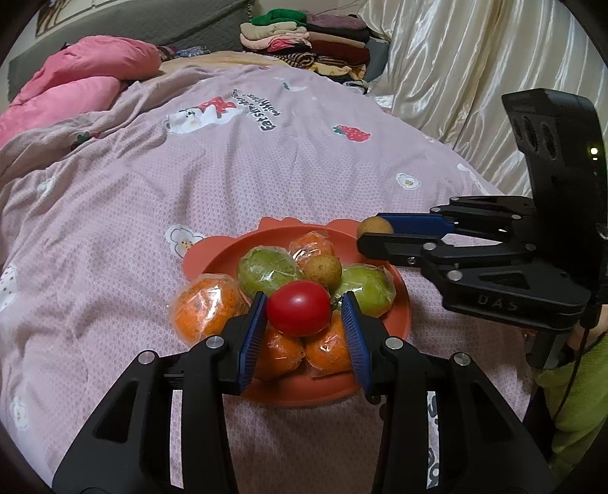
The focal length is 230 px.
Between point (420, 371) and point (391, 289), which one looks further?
point (391, 289)

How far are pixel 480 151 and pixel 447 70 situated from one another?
1.822 feet

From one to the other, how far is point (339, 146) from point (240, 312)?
0.901ft

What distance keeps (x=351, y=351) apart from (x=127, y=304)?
145 mm

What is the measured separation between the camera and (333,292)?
148 millimetres

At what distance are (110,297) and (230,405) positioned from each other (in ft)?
0.359

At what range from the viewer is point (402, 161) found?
1.032ft

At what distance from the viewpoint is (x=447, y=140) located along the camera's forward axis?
121.8cm

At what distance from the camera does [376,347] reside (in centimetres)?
7.8

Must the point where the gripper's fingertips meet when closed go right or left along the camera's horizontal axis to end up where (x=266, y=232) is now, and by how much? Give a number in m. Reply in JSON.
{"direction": "left", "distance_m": 0.028}

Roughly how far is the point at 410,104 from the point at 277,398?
5.049ft

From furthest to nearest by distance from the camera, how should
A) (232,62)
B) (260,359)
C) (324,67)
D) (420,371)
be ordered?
(324,67) → (232,62) → (260,359) → (420,371)

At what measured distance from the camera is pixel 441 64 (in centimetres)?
91.5

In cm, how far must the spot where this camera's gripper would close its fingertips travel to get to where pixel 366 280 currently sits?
4.7

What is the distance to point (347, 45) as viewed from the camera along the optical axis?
4.029ft

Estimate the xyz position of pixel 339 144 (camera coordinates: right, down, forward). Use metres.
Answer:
(0.052, -0.142, 0.316)

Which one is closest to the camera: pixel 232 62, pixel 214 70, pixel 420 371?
pixel 420 371

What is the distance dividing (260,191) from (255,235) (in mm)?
66

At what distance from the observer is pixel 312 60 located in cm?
120.1

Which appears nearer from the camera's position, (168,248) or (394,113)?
(168,248)

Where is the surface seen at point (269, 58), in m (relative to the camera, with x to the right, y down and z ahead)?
(-0.212, -1.131, 1.095)

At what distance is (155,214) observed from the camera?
0.170 metres

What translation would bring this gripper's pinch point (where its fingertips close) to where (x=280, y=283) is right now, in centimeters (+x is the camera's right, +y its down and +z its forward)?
(-1.3, -1.1, 0.5)

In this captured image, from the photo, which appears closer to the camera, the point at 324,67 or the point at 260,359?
the point at 260,359

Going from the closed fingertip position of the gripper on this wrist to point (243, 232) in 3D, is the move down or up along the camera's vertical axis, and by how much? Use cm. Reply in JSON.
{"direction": "up", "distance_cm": 4.4}

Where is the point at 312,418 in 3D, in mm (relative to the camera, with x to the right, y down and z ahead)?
(5, 108, 115)

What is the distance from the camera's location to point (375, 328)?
0.294 ft
